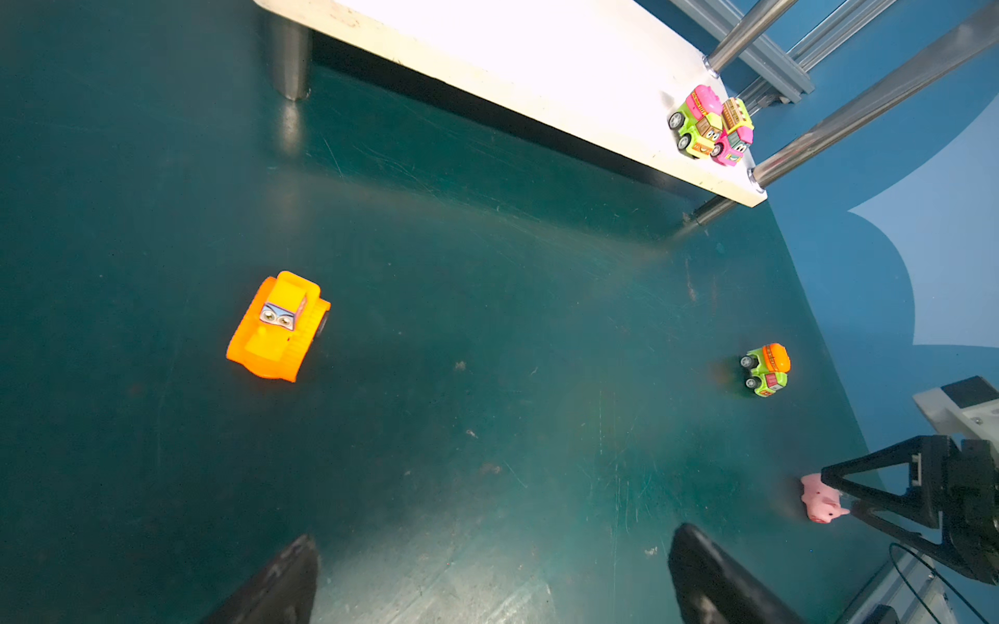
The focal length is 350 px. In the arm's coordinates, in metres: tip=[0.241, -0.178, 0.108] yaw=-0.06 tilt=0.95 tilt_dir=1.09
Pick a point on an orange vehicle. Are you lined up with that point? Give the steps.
Orange vehicle: pixel (279, 328)
Where the gripper would land if lowered straight down: (390, 523)
Gap right in the image ≈ -0.062 m
Gap up in the image ≈ 0.074 m
Image right, in the arm's axes = (cos(yaw), sin(yaw)) = (cos(-0.06), sin(-0.06)) = (0.998, -0.060)
Image up, in the arm's axes = (-sin(yaw), cos(yaw)) = (0.060, 0.998)
Move = gap right × image right + gap up × image up = -0.062 × (0.998, -0.060) + 0.074 × (0.060, 0.998) = (-0.057, 0.078) m
New position = tip + move = (0.241, -0.178) + (-0.057, 0.078) = (0.184, -0.100) m
Length of the move = √((-0.057)² + 0.078²) = 0.097 m
Lined up (within 0.02 m)? 0.097 ≥ 0.02, so no
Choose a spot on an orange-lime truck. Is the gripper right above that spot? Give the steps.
Orange-lime truck: pixel (765, 362)
Where the gripper would land if lowered straight down: (390, 523)
Gap right in the image ≈ 0.380 m
Gap up in the image ≈ 0.130 m
Image right, in the arm's axes = (cos(yaw), sin(yaw)) = (cos(-0.06), sin(-0.06)) = (0.998, -0.060)
Image up, in the arm's axes = (-sin(yaw), cos(yaw)) = (0.060, 0.998)
Move = gap right × image right + gap up × image up = 0.380 × (0.998, -0.060) + 0.130 × (0.060, 0.998) = (0.387, 0.107) m
New position = tip + move = (0.241, -0.178) + (0.387, 0.107) = (0.628, -0.071) m
Length of the move = √(0.387² + 0.107²) = 0.402 m
Lined up (within 0.02 m)? 0.402 ≥ 0.02, so no
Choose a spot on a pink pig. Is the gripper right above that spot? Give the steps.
Pink pig: pixel (820, 497)
Where the gripper would land if lowered straight down: (390, 523)
Gap right in the image ≈ 0.440 m
Gap up in the image ≈ 0.005 m
Image right, in the arm's axes = (cos(yaw), sin(yaw)) = (cos(-0.06), sin(-0.06)) = (0.998, -0.060)
Image up, in the arm's axes = (-sin(yaw), cos(yaw)) = (0.060, 0.998)
Move = gap right × image right + gap up × image up = 0.440 × (0.998, -0.060) + 0.005 × (0.060, 0.998) = (0.439, -0.021) m
New position = tip + move = (0.241, -0.178) + (0.439, -0.021) = (0.680, -0.199) m
Length of the move = √(0.439² + (-0.021)²) = 0.440 m
Lined up (within 0.02 m)? 0.440 ≥ 0.02, so no
